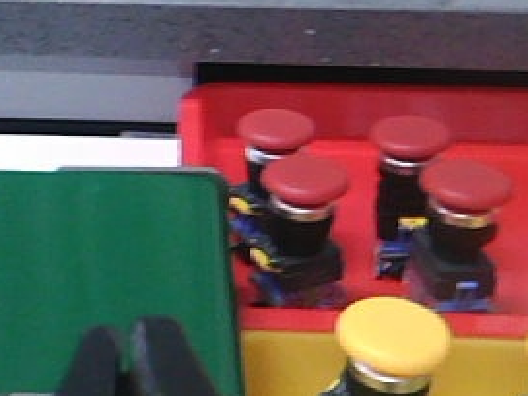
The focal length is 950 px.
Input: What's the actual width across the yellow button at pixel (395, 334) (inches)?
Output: around 1.5 in
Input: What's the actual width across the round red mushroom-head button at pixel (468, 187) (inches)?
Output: around 1.4 in
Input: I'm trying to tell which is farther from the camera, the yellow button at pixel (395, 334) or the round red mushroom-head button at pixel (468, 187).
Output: the round red mushroom-head button
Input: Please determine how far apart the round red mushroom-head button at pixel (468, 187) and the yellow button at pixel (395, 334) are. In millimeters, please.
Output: around 114 mm
